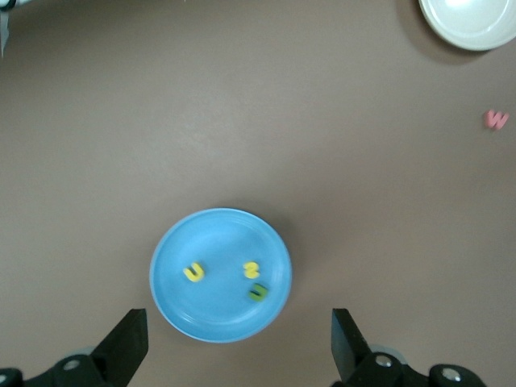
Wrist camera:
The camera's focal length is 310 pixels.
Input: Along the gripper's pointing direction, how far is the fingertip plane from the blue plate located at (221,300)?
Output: ~11.5 in
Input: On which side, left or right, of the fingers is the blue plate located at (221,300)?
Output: left
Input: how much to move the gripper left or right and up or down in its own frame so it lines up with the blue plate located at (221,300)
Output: left 1.9 in and down 4.6 in
